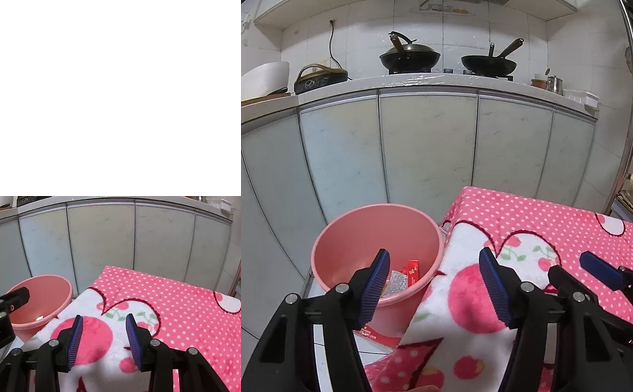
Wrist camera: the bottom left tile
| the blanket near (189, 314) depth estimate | 26.7 centimeters. |
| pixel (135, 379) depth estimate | 16.3 centimeters. |
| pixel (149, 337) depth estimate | 9.2 centimeters. |
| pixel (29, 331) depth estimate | 21.9 centimeters. |
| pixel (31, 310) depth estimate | 38.5 centimeters. |
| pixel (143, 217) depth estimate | 64.6 centimeters. |
